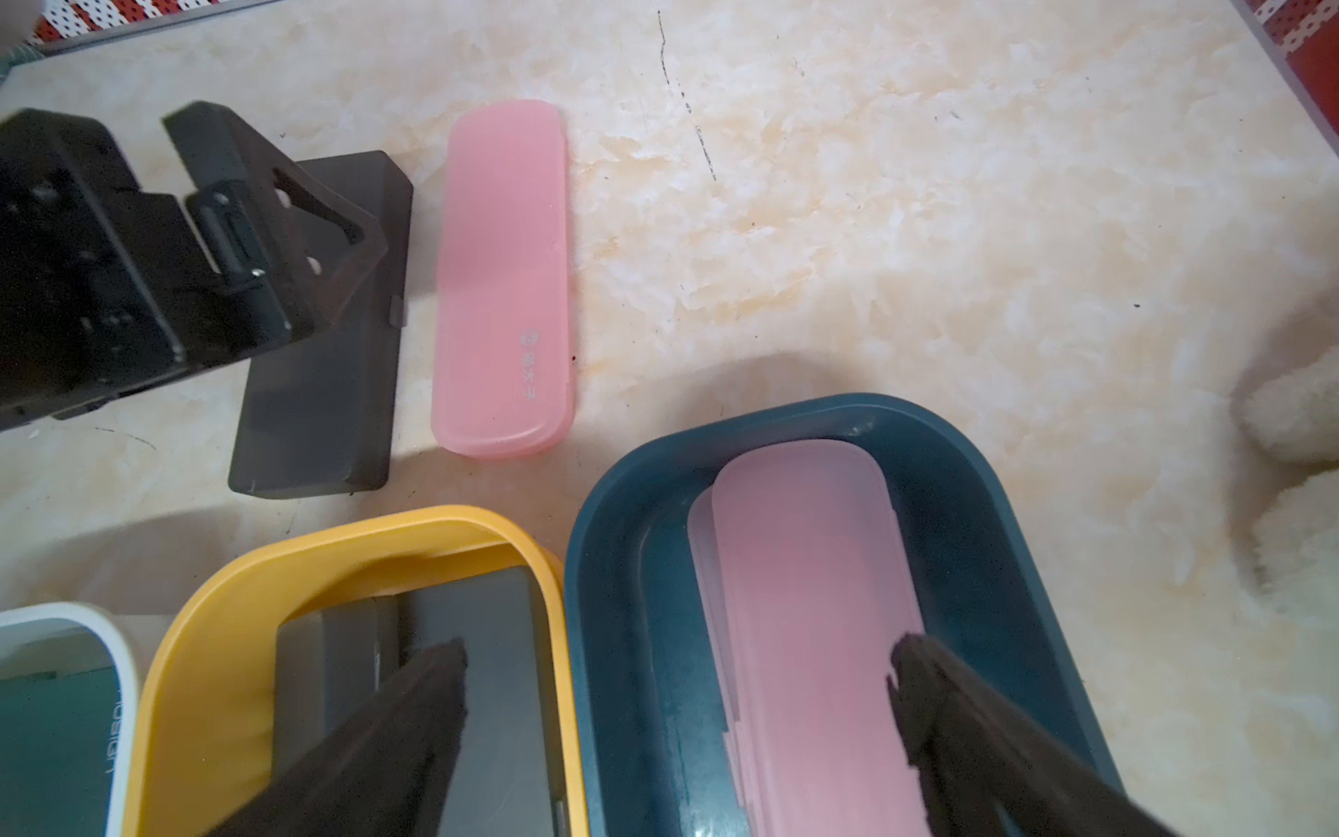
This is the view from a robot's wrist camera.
The z-distance from the camera to the pink case at column 504, row 338 is 269 mm.
Side to side, the width of the pink case at column 504, row 338 is about 81 mm.
A string stretched from the blue tub at column 644, row 672 to the pink case at column 504, row 338 would measure 181 mm.
